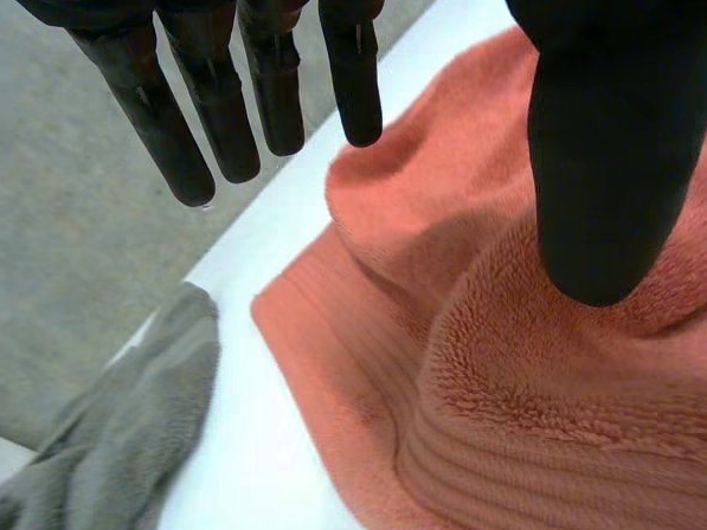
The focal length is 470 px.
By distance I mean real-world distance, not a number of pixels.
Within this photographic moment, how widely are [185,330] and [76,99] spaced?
1.069 ft

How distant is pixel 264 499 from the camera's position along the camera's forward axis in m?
0.239

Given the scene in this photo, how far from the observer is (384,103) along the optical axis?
0.527m

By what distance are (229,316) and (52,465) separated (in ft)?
0.566

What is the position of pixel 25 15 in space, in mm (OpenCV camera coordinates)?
(-354, -269, 500)

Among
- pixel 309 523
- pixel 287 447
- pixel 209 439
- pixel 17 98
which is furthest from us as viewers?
pixel 17 98

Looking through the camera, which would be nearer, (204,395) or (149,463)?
(149,463)

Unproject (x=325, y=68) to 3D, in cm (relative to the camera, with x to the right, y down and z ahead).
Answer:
(-4.0, -27.8, 65.3)

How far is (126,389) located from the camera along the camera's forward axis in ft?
1.280

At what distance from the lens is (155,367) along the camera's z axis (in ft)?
1.243

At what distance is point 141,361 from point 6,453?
1.018ft

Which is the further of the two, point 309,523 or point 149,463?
point 149,463

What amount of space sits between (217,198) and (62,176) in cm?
18.2

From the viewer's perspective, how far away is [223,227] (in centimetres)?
64.5

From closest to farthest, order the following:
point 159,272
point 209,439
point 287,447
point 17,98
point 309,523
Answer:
point 309,523
point 287,447
point 209,439
point 17,98
point 159,272

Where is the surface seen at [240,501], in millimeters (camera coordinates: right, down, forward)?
(-61, 128, 251)

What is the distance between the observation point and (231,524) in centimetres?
24.3

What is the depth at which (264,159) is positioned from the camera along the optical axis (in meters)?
0.651

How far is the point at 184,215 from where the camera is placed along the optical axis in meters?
0.619

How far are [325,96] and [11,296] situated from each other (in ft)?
1.563

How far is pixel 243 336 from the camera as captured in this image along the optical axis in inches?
14.87

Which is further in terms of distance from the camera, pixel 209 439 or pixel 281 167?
pixel 281 167

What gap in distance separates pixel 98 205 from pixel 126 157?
68 millimetres
